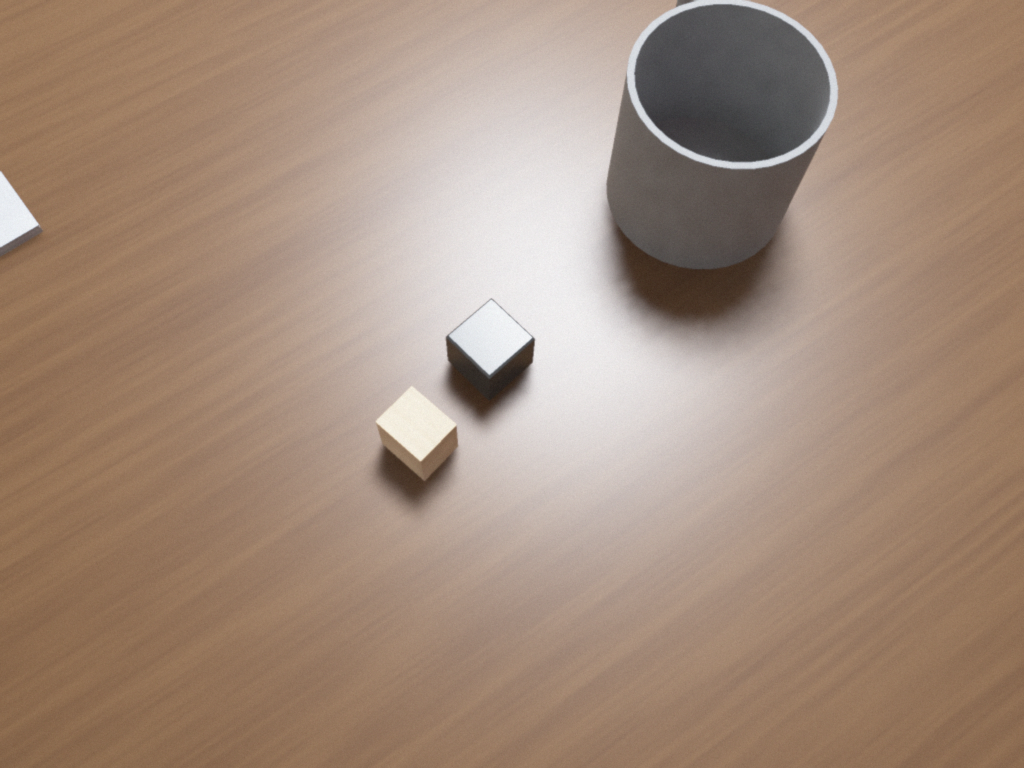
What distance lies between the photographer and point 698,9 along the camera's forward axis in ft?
1.460

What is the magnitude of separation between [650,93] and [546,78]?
0.222 ft

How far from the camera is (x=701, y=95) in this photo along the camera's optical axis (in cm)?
50.1

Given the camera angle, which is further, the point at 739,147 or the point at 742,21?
the point at 739,147

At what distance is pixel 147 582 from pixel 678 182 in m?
0.278

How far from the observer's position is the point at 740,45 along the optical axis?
0.465m

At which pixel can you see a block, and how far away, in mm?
[490,349], 438 mm

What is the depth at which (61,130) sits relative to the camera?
510 mm

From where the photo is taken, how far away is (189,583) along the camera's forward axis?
1.392ft

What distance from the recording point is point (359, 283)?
0.480 meters

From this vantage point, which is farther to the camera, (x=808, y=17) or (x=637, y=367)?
(x=808, y=17)

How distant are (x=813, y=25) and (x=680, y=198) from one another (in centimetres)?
17.9

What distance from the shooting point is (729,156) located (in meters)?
0.508

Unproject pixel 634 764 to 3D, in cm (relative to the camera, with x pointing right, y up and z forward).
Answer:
(4.8, -15.0, 40.1)

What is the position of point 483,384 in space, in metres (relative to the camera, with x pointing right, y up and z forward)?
(-0.012, 0.000, 0.446)

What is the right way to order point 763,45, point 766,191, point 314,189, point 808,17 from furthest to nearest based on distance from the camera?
point 808,17 → point 314,189 → point 763,45 → point 766,191

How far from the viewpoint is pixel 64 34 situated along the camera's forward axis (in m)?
0.534

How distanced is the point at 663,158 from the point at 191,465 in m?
0.241
